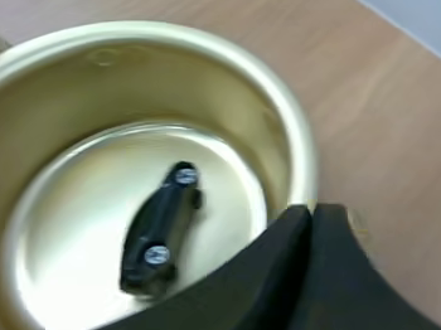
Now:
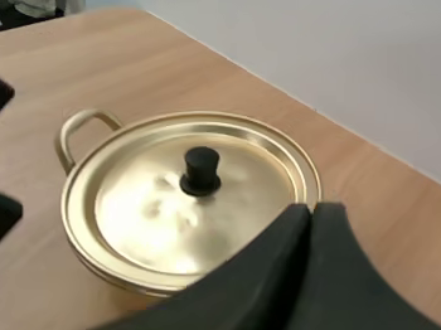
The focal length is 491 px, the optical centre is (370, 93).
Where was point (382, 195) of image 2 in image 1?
[423, 121]
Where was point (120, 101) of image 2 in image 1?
out of view
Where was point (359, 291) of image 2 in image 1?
on the gripper
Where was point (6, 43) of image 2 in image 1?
out of view
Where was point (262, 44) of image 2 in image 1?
out of view
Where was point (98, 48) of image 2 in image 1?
out of view
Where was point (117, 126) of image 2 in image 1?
out of view
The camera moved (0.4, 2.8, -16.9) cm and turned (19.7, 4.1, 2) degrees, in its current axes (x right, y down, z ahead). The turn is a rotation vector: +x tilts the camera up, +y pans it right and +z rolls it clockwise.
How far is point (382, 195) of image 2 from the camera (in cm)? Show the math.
Same point in image 1: (423, 121)
Lens distortion: small
Without the rotation = (423, 121) rotated by (-19.7, -4.1, -2) degrees = (394, 299)
Shift in y = 299 - 195 = 104 px
Pixels from centre = 299 - 93 = 206 px
Depth = (focal length * move down - pixels from centre * move ahead) / shift = (491 * 2.8 - 206 * (-16.9)) / 104 = (1374.8 - (-3481.4)) / 104 = 4856.2 / 104 = 46.7 cm
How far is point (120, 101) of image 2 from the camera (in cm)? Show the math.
Same point in image 1: out of view, so can't triangulate
Depth: about 50.6 cm
